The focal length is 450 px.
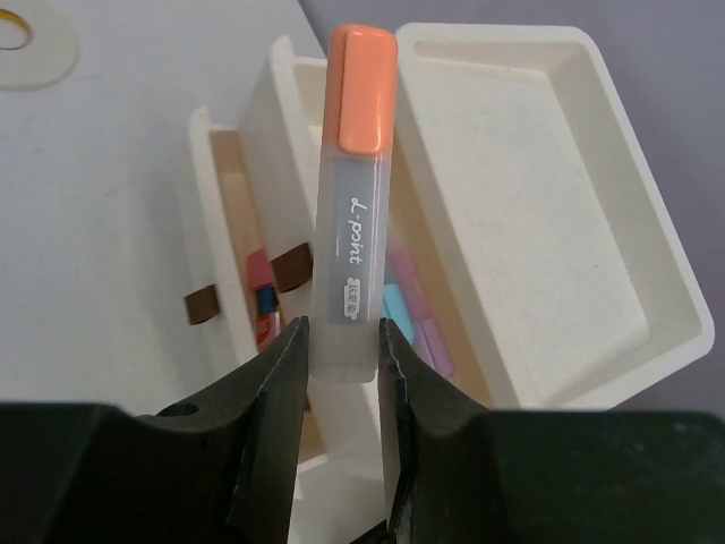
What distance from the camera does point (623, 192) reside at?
14.16 inches

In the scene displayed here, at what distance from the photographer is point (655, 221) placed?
1.132 feet

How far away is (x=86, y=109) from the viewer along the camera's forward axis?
41.1cm

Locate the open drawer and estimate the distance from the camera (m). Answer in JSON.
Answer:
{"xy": [269, 147], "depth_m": 0.271}

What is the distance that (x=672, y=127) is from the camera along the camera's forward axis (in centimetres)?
34.7

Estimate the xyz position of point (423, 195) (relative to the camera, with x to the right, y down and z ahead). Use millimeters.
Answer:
(38, -53, 283)

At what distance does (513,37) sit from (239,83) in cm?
31.5

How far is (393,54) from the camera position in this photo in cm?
14.5

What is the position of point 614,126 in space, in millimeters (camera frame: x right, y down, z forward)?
(203, -123, 354)

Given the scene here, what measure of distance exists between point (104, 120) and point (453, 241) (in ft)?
1.173

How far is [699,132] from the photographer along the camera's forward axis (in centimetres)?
33.5

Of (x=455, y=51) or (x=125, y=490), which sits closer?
(x=125, y=490)

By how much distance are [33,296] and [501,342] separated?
356 millimetres

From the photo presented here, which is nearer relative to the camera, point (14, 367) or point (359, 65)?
point (359, 65)

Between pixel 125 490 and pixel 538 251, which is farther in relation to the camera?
pixel 538 251

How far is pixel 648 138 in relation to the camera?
36.2 cm

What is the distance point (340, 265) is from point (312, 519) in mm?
353

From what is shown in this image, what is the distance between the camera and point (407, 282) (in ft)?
1.051
